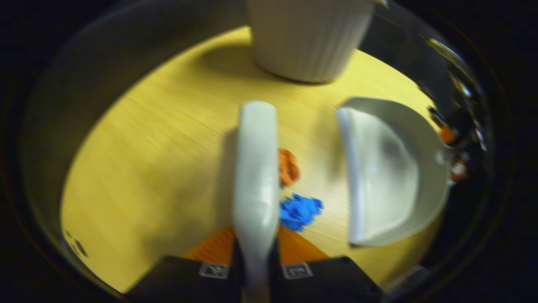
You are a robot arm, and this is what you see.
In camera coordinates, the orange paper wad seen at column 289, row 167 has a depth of 15.2 centimeters.
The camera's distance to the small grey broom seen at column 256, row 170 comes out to 11.6 centimeters.
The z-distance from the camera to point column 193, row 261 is 6.4 centimeters.
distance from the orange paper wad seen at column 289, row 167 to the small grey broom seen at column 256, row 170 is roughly 4.6 centimeters
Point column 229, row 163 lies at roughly 16.7 centimeters from the camera.
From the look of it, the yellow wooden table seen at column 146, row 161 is 16.4 centimeters from the camera.
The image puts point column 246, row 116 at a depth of 14.0 centimeters.
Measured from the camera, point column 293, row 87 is 21.6 centimeters away.
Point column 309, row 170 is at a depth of 17.2 centimeters.
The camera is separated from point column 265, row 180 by 11.4 centimeters.
